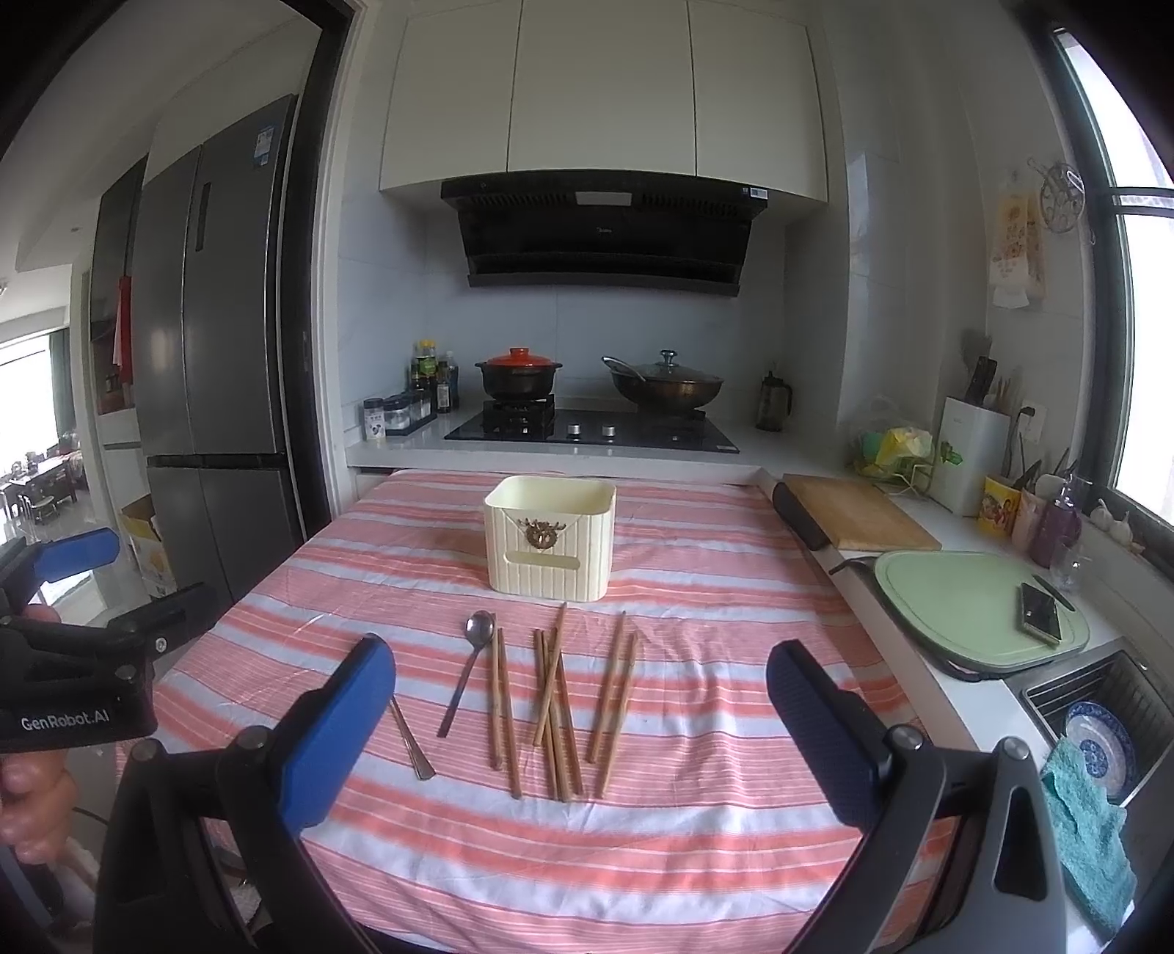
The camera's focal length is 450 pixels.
To reach the cream utensil holder at [548, 528], the wooden board at [858, 518] would have to move horizontally in the image, toward the left.
Pushing the wooden board at [858, 518] to the green board at [960, 601] moves it, in depth from the camera, closer
Which way the green board at [960, 601] moves to reach the cream utensil holder at [548, 528], left or right in the image: left.
